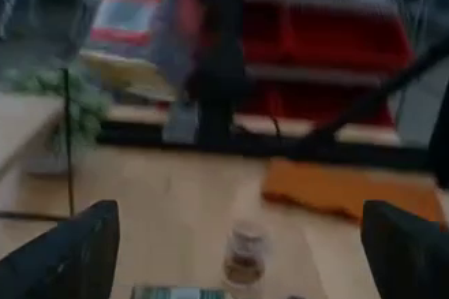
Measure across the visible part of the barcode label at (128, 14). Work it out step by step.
Real span: about 3.0 cm
Opposite edges: (97, 11), (152, 17)
Span in pixels = sqrt((152 - 97)^2 + (17 - 11)^2) = 55 px
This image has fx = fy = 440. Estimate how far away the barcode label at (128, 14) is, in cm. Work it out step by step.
Depth = focal length * real span / span in pixels = 440 * 3.0 / 55 = 24.0 cm
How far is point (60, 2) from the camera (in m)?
4.632
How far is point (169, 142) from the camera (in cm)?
70.1
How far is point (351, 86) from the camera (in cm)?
210.3
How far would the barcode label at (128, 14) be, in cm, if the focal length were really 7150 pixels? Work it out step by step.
Depth = focal length * real span / span in pixels = 7150 * 3.0 / 55 = 390.0 cm
